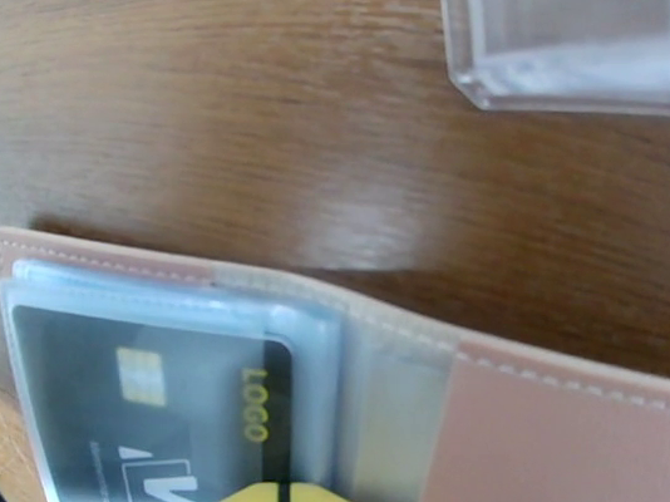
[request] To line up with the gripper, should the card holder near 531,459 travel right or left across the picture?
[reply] Left
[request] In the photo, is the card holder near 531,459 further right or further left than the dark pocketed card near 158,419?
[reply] Right
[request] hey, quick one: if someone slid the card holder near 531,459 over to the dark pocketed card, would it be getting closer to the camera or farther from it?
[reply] Farther
